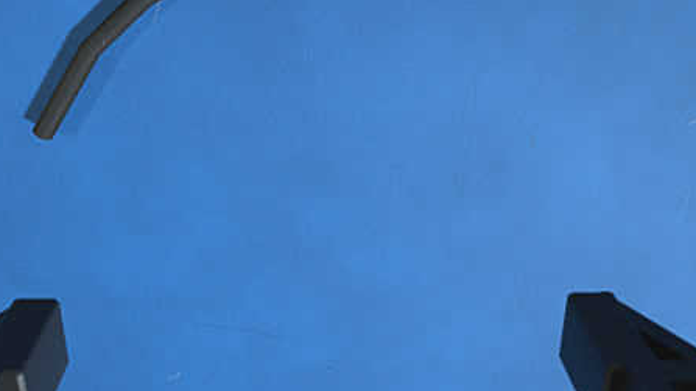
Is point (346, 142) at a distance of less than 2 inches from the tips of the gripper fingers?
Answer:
No.
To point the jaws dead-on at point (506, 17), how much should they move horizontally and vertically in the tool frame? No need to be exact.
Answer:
Right: 2 inches, up: 1 inch.
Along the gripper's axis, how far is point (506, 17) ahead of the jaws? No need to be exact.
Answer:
About 4 inches.
